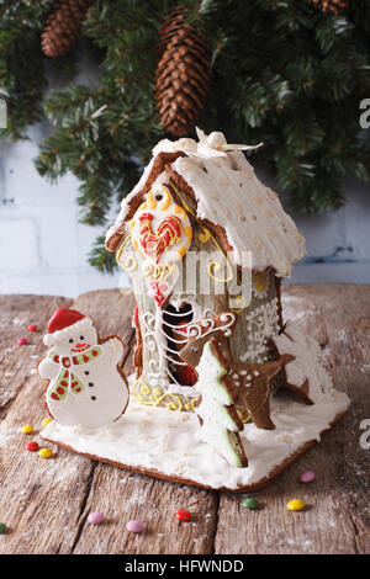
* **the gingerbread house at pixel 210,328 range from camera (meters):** 0.851
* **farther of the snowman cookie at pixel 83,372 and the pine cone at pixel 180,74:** pine cone
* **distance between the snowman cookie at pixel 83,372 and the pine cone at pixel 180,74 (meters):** 0.360
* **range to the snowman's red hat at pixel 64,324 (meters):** 0.893
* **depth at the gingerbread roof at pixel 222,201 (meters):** 0.887
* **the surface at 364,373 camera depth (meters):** 1.027
